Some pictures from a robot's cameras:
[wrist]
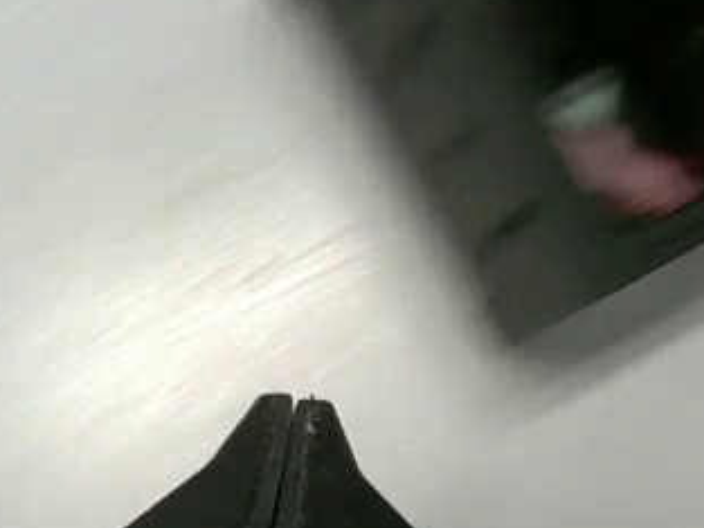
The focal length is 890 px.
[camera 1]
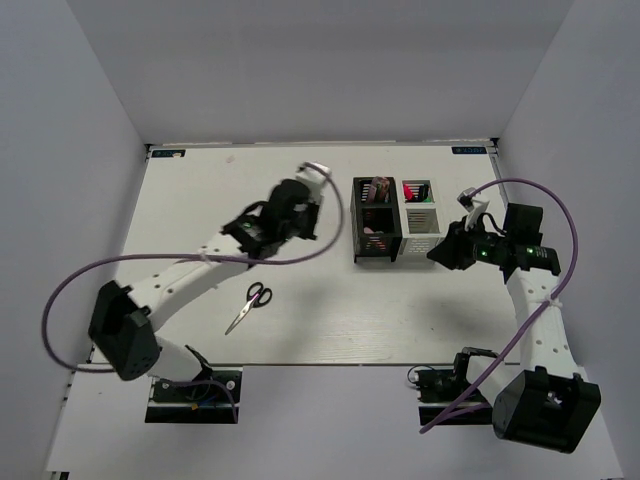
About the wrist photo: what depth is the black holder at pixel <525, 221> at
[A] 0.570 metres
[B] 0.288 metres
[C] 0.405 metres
B
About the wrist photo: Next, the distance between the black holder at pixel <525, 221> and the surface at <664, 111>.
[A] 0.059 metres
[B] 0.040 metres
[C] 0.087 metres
C
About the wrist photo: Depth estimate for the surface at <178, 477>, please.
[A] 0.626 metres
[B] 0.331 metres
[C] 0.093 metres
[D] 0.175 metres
B
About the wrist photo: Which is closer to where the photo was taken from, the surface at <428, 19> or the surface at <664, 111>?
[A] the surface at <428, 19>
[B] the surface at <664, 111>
A
